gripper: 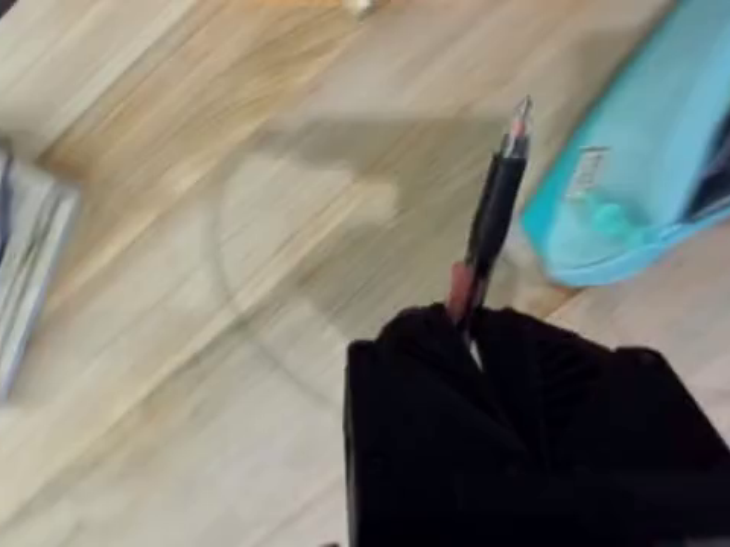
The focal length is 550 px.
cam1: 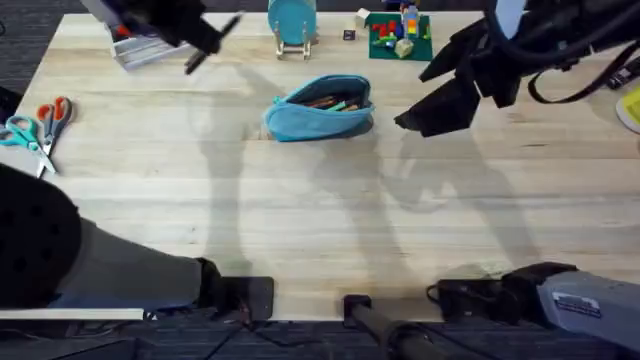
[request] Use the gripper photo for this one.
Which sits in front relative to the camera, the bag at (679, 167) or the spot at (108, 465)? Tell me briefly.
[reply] The bag at (679, 167) is nearer the lens.
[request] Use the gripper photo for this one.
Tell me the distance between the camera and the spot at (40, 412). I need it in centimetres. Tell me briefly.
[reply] About 41.3cm.
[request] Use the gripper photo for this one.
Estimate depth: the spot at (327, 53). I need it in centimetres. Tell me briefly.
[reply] I'd say 37.2cm.
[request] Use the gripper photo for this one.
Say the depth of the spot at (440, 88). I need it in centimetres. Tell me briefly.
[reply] It's roughly 37.1cm from the lens.
